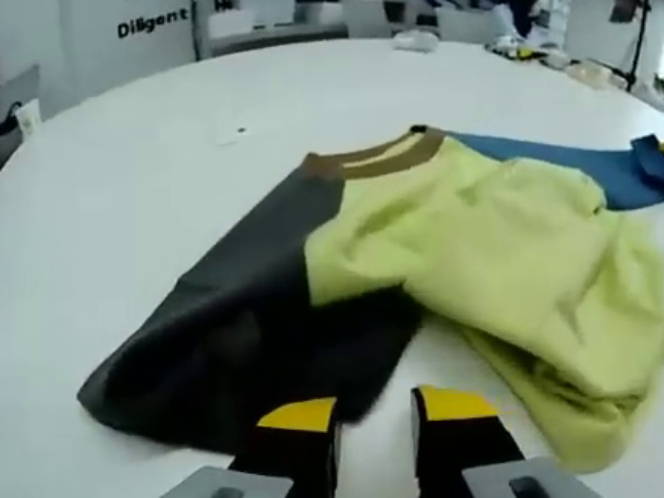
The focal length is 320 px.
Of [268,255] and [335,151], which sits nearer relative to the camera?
[268,255]

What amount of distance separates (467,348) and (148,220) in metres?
0.24

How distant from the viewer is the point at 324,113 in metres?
0.36

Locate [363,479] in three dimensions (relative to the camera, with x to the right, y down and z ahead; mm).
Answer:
(10, 92, 104)

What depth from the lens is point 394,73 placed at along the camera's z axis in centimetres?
52.4

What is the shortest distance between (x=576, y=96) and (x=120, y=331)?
3.211ft

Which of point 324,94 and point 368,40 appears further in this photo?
point 368,40

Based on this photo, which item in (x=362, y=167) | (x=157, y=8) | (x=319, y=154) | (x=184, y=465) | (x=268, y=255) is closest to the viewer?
(x=184, y=465)

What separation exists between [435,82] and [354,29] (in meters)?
1.61

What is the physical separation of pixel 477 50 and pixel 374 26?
115.4 cm

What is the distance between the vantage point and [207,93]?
46.1 cm

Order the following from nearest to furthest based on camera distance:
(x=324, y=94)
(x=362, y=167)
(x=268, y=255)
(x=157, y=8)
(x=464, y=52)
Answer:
1. (x=268, y=255)
2. (x=362, y=167)
3. (x=324, y=94)
4. (x=464, y=52)
5. (x=157, y=8)

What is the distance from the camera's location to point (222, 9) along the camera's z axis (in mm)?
1808

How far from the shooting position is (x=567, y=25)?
2985 millimetres

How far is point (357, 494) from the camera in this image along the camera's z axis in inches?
3.93

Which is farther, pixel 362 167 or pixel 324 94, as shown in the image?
pixel 324 94

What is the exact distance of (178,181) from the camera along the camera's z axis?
0.859ft

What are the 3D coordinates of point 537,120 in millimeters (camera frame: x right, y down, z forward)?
(307, -197, 389)

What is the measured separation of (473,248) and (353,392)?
8.3 cm

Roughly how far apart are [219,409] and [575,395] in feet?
0.51

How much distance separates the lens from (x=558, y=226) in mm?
144

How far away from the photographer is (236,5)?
165.3 centimetres

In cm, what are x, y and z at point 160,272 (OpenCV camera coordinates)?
(-11.1, 1.5, 18.6)
